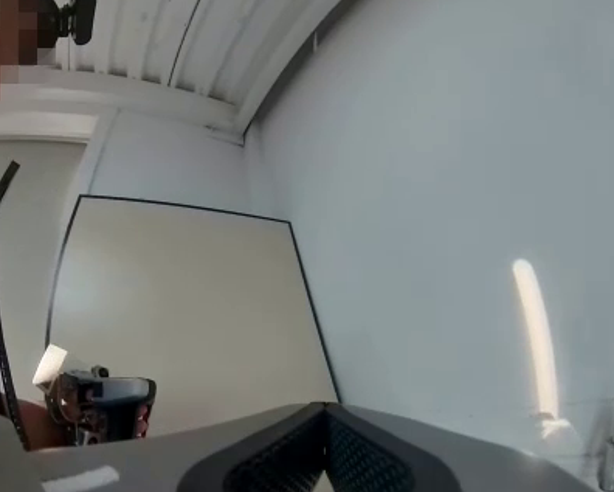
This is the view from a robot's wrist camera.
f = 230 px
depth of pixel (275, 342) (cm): 79.6
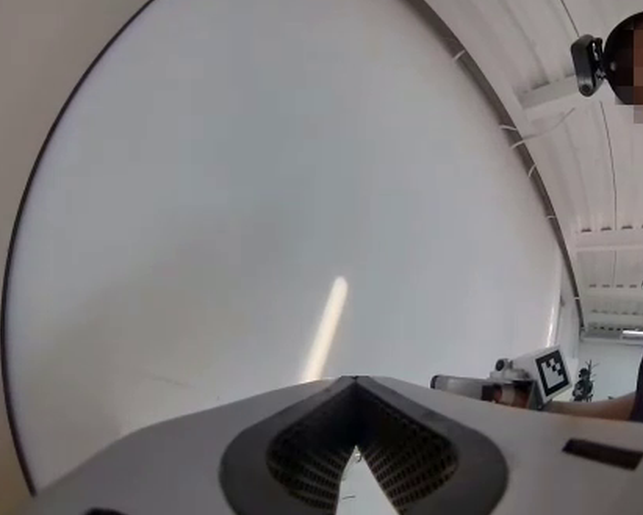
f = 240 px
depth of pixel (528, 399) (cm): 21.0
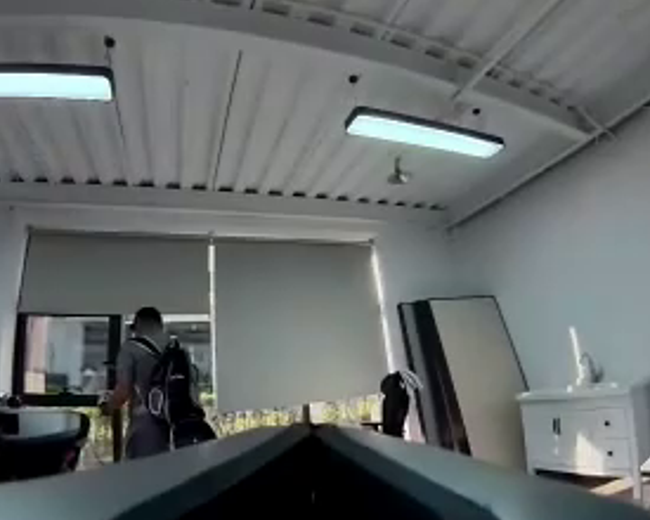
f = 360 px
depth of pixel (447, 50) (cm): 195.9
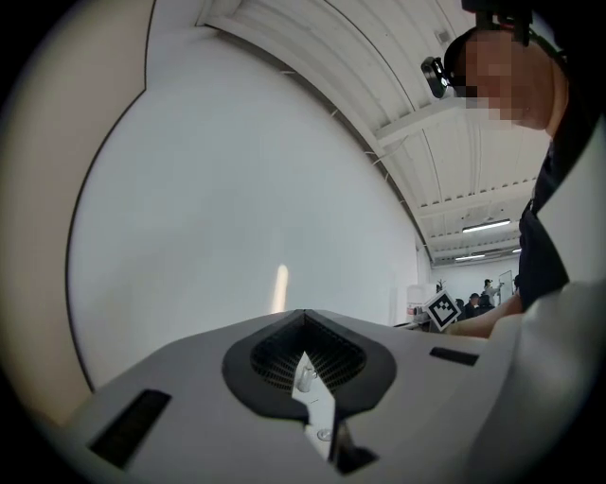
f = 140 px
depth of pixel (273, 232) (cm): 57.1
